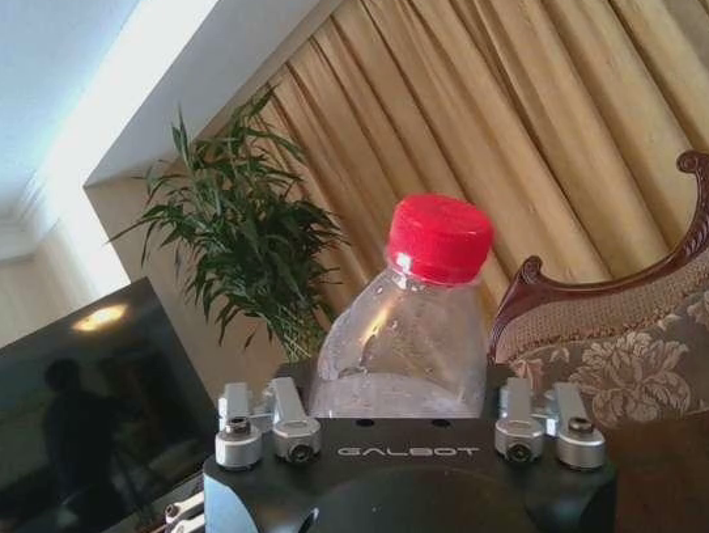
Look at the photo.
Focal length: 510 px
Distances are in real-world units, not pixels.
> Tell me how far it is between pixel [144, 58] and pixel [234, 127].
Best guess: 0.47 metres.
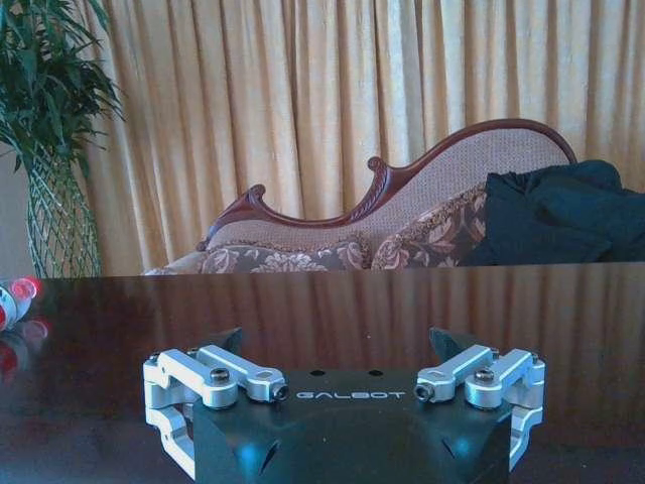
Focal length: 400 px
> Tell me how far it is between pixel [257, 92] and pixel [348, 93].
Best guess: 0.53 metres.
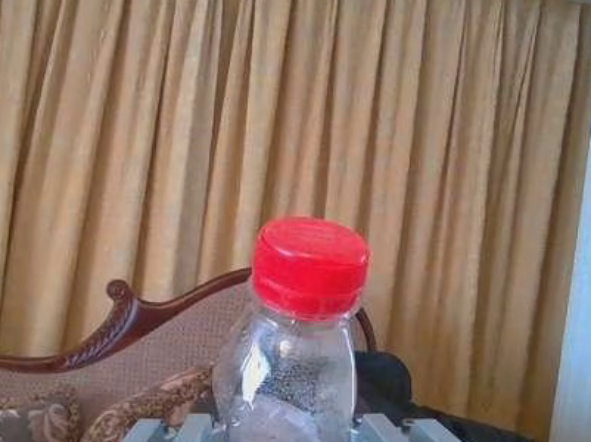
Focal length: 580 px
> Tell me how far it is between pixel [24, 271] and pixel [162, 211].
Best guess: 0.58 metres.
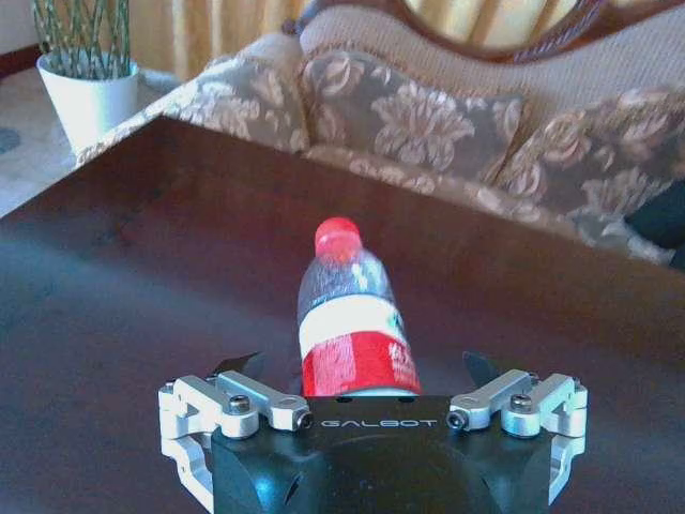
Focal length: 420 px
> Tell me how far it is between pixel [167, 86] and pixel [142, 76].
Best guess: 0.13 metres.
